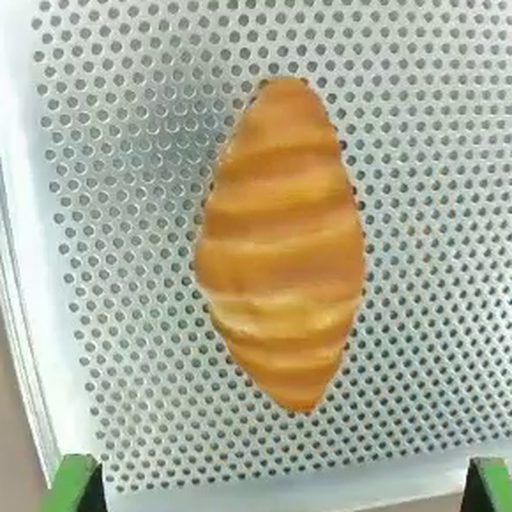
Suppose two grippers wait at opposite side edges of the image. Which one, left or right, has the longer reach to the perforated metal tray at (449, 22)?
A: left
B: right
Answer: A: left
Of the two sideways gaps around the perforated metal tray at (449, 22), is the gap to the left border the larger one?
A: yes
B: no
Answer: A: yes
